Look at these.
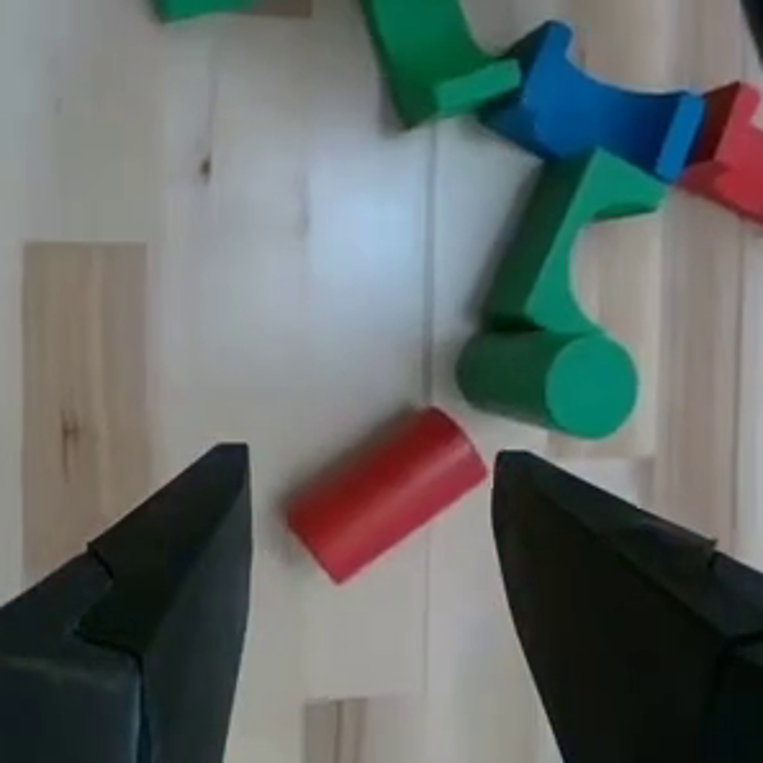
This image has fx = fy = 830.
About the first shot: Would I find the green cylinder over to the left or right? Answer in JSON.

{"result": "right"}

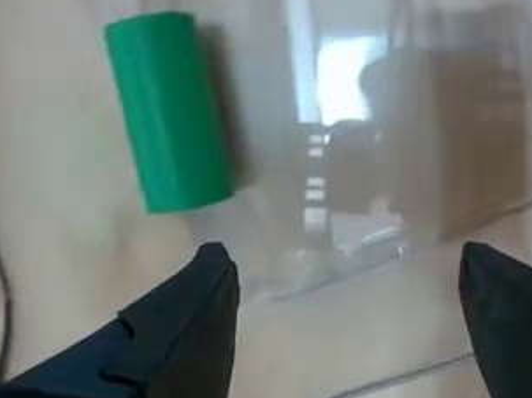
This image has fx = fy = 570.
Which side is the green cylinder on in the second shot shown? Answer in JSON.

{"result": "left"}

